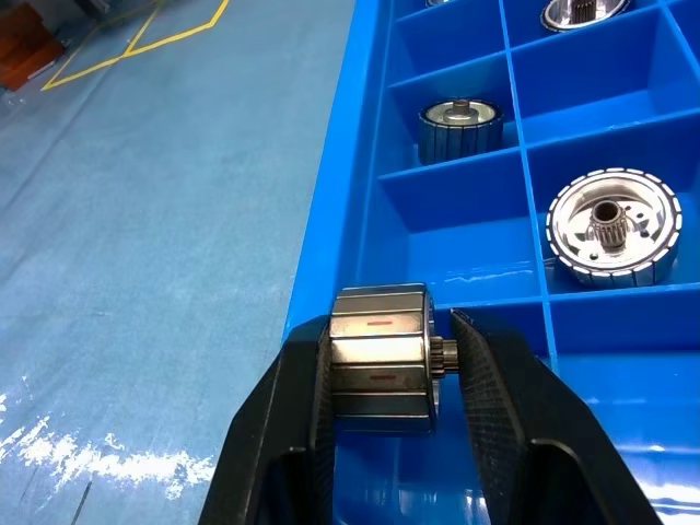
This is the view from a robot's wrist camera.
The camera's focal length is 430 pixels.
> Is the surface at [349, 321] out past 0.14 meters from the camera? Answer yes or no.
no
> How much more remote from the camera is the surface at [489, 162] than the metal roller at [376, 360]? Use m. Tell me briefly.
0.061 meters farther.
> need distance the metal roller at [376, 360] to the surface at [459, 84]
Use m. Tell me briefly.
Straight line: 0.138 meters.
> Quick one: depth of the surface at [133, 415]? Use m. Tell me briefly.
Around 0.211 meters.
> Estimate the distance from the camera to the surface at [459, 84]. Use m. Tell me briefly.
Looks like 0.182 meters.
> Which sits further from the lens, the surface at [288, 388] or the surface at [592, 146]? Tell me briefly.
The farther one is the surface at [592, 146].
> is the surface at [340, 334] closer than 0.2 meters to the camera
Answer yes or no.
yes
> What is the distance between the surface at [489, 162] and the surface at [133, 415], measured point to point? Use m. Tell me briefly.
I get 0.199 meters.
